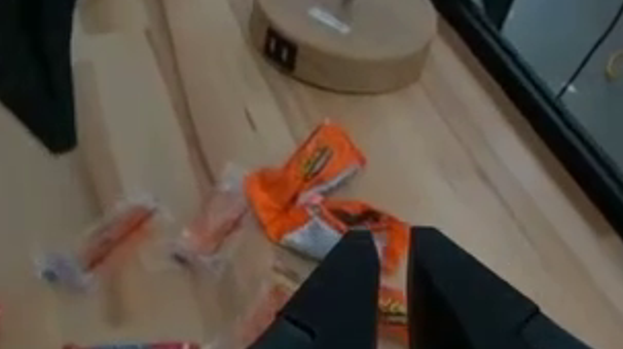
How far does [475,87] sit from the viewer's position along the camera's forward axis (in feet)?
1.678

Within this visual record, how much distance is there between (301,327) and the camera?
72 mm

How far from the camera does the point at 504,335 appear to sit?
70 millimetres

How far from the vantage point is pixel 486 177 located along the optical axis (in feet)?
1.459

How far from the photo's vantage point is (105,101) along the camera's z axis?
0.426 meters

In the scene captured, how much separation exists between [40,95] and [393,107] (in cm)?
26.3

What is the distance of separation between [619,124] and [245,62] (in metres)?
1.717

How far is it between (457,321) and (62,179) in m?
0.345

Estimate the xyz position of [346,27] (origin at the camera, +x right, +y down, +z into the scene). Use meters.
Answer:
(0.025, -0.106, 0.476)

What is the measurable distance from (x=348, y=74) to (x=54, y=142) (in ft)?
0.756

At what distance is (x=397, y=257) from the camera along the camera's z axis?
372 mm

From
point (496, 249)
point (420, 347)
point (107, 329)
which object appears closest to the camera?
point (420, 347)

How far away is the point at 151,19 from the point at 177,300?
0.239 metres

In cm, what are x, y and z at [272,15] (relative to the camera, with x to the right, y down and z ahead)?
(-2.8, -11.3, 46.9)

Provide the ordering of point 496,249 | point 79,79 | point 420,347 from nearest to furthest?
point 420,347 → point 496,249 → point 79,79

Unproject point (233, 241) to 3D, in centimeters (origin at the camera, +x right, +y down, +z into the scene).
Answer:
(-4.3, 3.7, 37.3)

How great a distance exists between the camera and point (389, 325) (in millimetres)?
341

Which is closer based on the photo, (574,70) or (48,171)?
(48,171)

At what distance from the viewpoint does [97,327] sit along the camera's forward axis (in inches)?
12.80

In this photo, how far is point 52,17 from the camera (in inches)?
10.91

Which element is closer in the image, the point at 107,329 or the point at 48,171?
the point at 107,329

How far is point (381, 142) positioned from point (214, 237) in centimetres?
14.0

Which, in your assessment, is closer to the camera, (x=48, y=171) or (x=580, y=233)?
(x=48, y=171)
